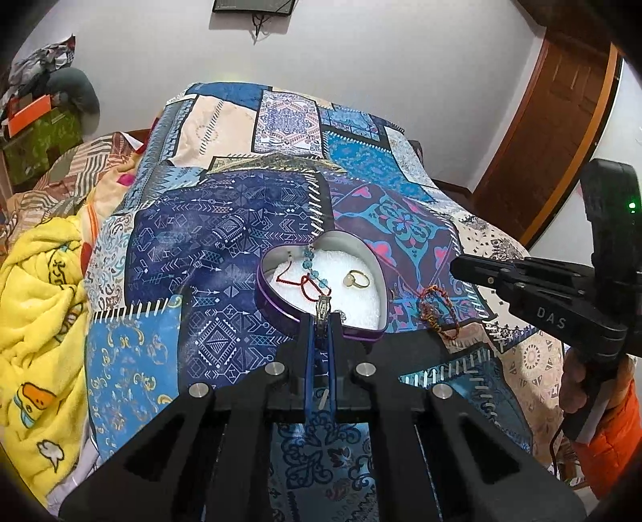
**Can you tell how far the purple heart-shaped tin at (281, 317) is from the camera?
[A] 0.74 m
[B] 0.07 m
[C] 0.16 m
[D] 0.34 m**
[C] 0.16 m

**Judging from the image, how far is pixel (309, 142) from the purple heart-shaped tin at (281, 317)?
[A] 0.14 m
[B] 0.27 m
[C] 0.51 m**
[C] 0.51 m

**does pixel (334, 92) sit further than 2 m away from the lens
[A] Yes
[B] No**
[B] No

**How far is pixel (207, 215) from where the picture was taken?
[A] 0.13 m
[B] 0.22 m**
[B] 0.22 m

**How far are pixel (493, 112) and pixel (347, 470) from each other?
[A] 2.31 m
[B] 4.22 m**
[A] 2.31 m

